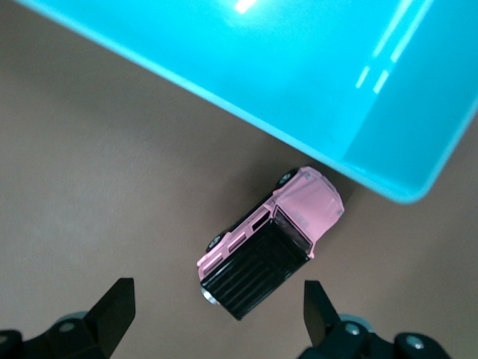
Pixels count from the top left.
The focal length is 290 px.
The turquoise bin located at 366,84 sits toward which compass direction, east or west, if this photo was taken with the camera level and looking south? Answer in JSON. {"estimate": "west"}
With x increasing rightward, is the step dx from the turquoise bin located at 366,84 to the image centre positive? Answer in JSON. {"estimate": "no"}
